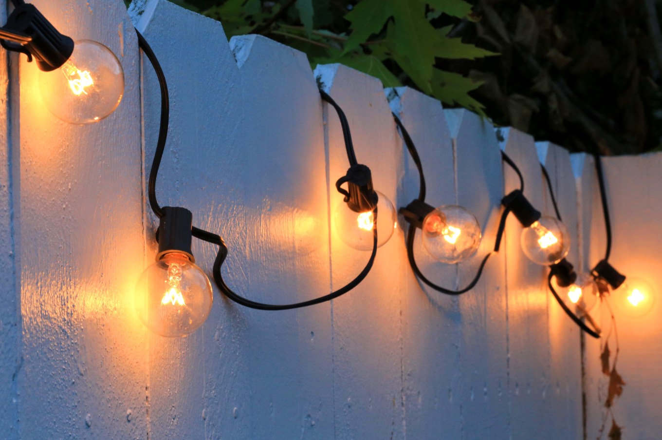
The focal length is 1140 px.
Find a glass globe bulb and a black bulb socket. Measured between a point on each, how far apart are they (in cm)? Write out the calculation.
Glass globe bulb: at (84, 85), depth ~ 57.6 cm
Black bulb socket: at (175, 232), depth ~ 62.8 cm
Gap across the image ~ 8.4 cm
Depth gap = 62.8 - 57.6 = 5.2 cm
Straight-line distance = sqrt(gap across the image**2 + depth gap**2) = sqrt(8.4**2 + 5.2**2) = 9.9 cm
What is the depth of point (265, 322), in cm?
74.6
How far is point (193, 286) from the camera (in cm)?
61.7
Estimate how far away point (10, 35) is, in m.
0.544
